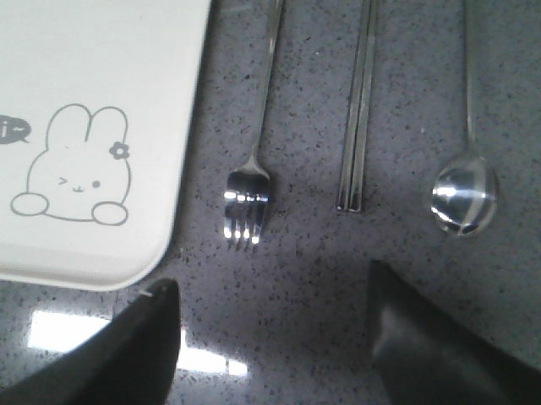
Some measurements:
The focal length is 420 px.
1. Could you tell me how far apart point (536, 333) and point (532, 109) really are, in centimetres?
13.1 cm
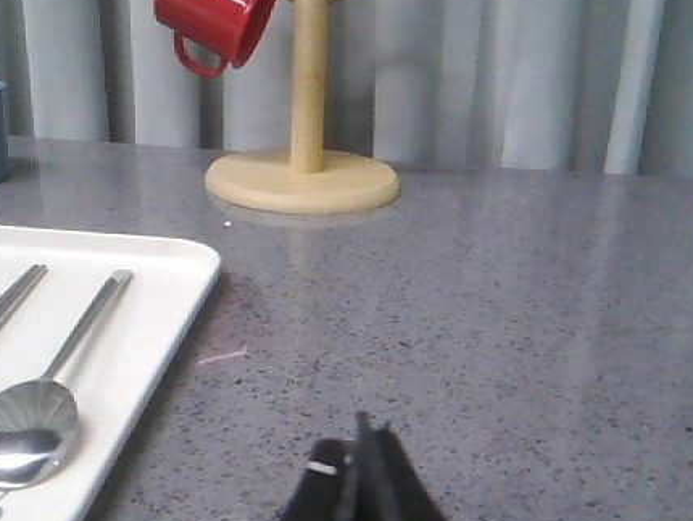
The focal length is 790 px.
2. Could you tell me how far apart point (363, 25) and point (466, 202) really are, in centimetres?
19.0 cm
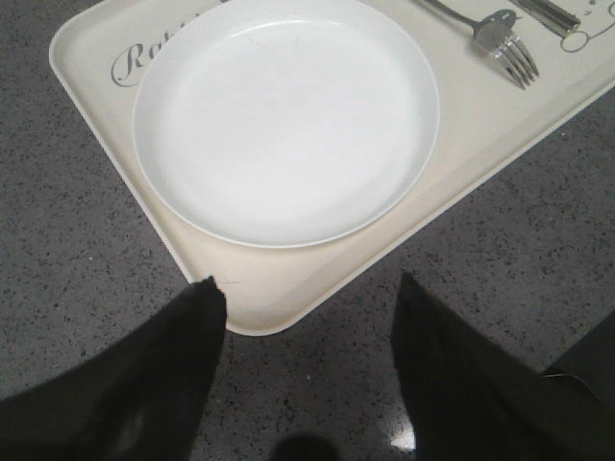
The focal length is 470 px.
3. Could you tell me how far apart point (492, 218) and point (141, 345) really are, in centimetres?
23.1 cm
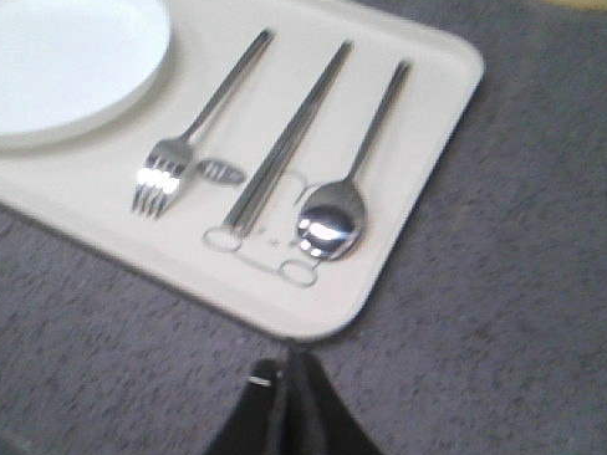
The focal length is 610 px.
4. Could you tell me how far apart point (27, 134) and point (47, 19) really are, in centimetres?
13.6 cm
